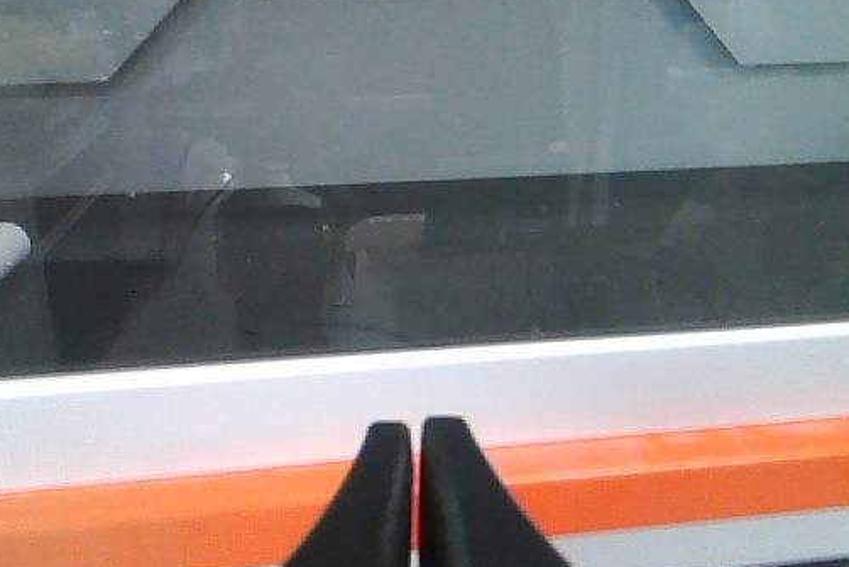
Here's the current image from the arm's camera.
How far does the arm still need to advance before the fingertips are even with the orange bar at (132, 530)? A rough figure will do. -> ~112 millimetres
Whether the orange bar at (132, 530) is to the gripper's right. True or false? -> false
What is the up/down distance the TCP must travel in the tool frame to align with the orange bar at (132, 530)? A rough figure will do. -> down by 100 millimetres
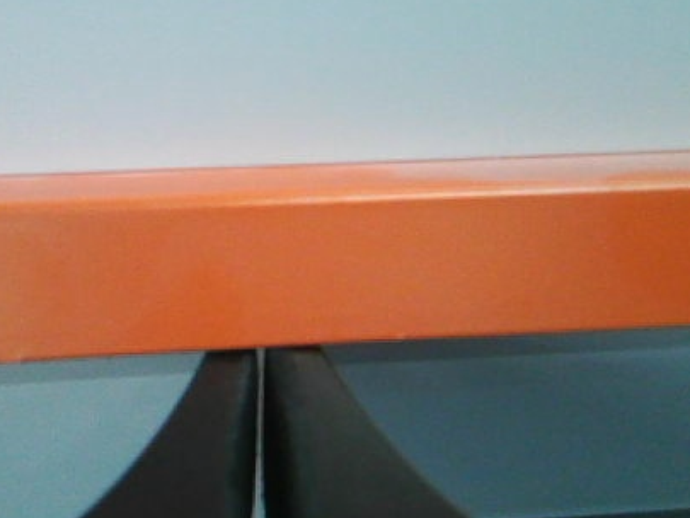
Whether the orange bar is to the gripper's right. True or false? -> false
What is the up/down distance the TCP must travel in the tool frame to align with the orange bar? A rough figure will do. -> up by 26 millimetres
